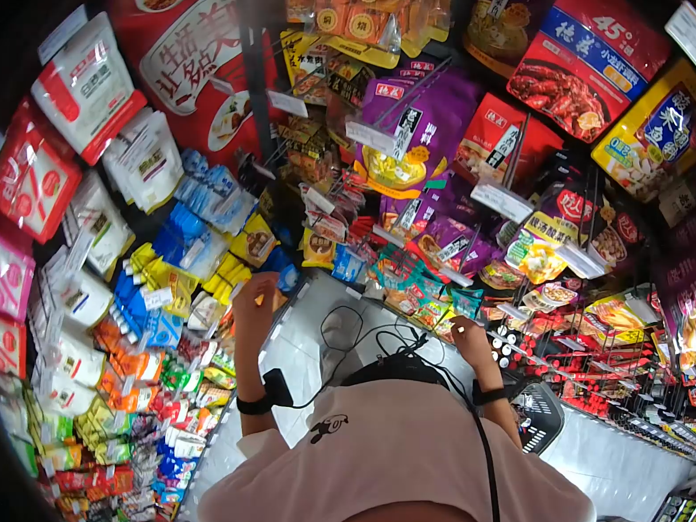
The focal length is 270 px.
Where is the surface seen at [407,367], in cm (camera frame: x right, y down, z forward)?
(12.9, 24.2, 57.3)

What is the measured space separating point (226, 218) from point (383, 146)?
1.918 ft

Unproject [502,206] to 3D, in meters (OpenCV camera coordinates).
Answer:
(0.204, -0.075, 0.317)

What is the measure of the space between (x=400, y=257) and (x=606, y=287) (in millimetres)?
695

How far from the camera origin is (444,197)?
0.706 m

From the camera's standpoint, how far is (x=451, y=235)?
716 mm

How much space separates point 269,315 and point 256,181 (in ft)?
3.754

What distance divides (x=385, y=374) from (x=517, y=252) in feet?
1.328

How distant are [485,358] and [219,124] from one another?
1.111 m

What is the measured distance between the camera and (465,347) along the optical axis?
0.487 meters

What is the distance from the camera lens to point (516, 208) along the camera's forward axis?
300 millimetres

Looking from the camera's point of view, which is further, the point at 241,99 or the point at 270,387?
the point at 241,99

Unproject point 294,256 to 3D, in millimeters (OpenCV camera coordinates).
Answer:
(-269, -24, 1364)

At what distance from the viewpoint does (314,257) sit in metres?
1.347

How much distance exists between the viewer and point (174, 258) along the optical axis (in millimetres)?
666

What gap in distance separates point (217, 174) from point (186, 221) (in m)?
0.155

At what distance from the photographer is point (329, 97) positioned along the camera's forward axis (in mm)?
612

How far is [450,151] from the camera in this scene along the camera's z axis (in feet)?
1.723

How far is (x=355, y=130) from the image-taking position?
1.183ft
